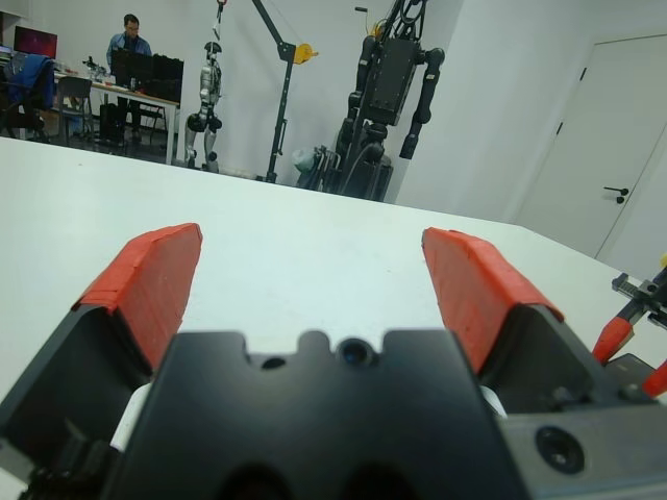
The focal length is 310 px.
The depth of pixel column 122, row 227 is 30.8 centimetres.
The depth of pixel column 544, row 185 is 261.5 centimetres.
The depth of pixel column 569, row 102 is 249.3 centimetres.
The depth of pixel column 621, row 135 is 203.7 centimetres.
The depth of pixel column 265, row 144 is 268.5 centimetres.
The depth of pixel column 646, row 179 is 183.1 centimetres.
